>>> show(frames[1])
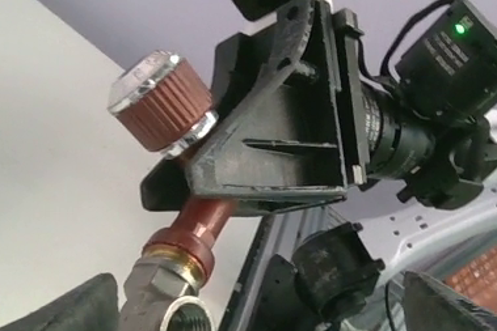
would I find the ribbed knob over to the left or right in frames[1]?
Left.
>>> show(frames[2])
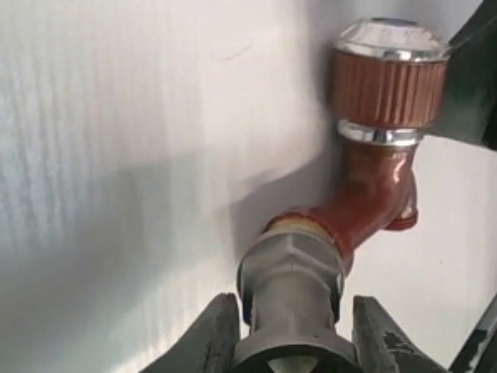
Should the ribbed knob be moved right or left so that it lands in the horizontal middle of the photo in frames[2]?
Left.
